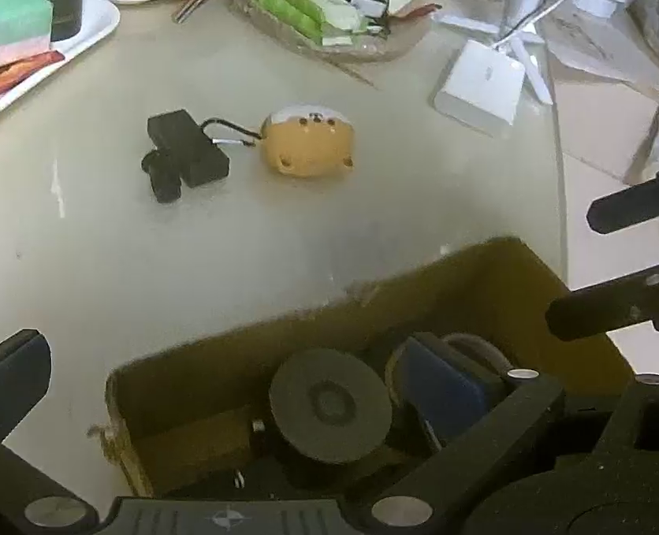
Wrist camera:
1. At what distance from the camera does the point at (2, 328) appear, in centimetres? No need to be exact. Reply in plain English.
28 cm, roughly.
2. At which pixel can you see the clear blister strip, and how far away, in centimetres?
This image doesn't seem to have a clear blister strip in it.
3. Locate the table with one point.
(91, 247)
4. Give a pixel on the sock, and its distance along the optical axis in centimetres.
This photo doesn't show any sock.
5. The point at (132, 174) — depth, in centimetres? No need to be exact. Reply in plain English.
Roughly 38 cm.
